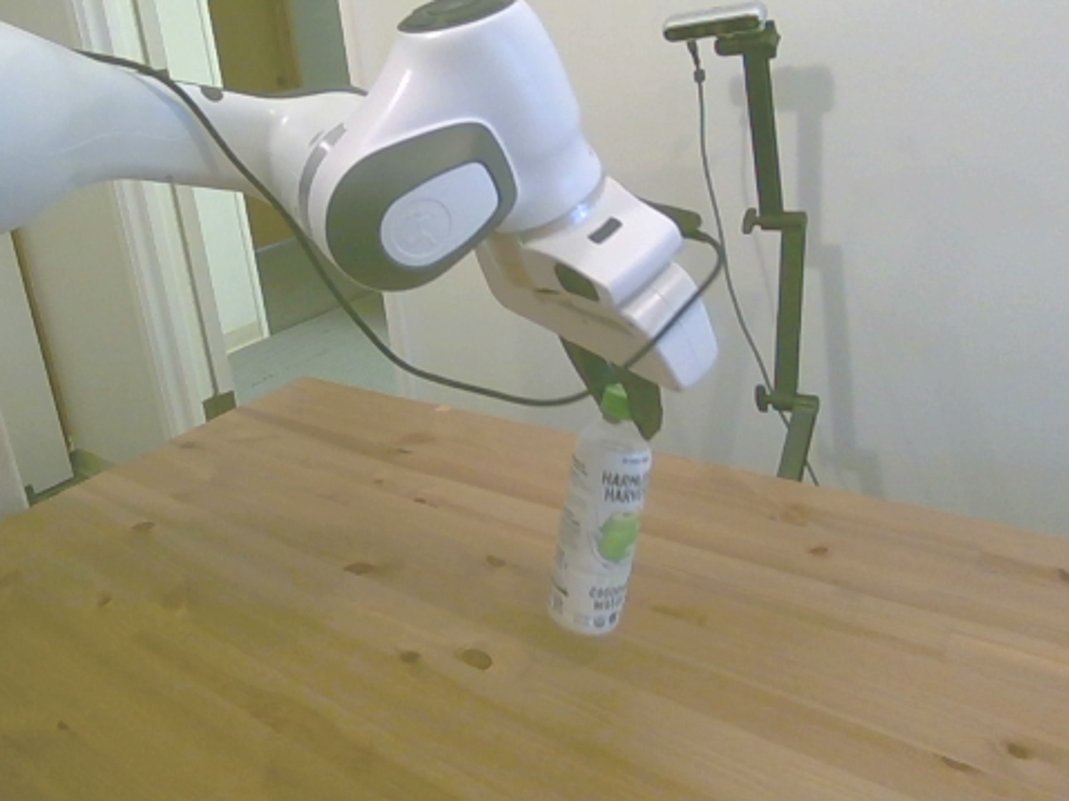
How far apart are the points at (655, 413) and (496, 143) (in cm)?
26.3
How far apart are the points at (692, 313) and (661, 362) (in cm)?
3.4
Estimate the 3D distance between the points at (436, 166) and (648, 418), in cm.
27.9
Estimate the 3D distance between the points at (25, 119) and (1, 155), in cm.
1.9
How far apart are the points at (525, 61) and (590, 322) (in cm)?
18.2
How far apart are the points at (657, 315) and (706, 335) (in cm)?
4.0
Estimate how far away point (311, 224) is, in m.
0.491
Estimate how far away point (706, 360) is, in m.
0.528
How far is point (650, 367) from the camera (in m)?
0.543
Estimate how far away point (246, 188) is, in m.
0.563
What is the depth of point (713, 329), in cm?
52.7
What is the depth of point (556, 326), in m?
0.620
